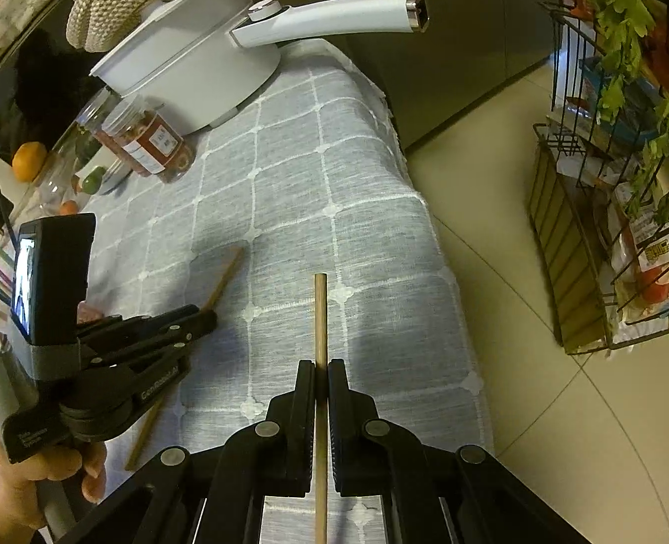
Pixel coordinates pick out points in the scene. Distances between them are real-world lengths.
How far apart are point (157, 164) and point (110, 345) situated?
22.9 cm

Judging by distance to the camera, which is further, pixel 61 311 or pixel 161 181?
pixel 161 181

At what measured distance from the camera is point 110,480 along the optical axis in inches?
7.66

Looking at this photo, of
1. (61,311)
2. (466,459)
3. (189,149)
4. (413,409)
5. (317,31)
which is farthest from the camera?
(189,149)

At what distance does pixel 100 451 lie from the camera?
0.118 metres

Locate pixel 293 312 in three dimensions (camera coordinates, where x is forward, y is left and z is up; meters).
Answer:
(0.207, 0.028, -0.028)

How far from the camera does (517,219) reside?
19.54 inches

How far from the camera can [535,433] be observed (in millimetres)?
349

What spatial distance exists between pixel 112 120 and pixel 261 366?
0.980ft

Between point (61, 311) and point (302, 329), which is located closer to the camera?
point (61, 311)

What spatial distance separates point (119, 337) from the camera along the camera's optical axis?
0.173 metres

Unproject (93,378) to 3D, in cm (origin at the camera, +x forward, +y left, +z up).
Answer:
(10.3, 11.1, -4.8)

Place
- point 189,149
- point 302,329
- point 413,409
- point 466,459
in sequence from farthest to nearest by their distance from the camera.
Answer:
point 189,149
point 302,329
point 413,409
point 466,459

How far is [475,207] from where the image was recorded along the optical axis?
21.00 inches

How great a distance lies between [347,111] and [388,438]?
0.284 meters

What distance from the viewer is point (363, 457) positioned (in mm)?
68

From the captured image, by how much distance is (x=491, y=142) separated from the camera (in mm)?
581

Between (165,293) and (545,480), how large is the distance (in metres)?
0.587

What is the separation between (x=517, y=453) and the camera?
34.4cm

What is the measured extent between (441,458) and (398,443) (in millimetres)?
13

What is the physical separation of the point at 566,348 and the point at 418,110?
50.6 cm

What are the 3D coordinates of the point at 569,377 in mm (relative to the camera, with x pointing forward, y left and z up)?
(365, -382, -160)
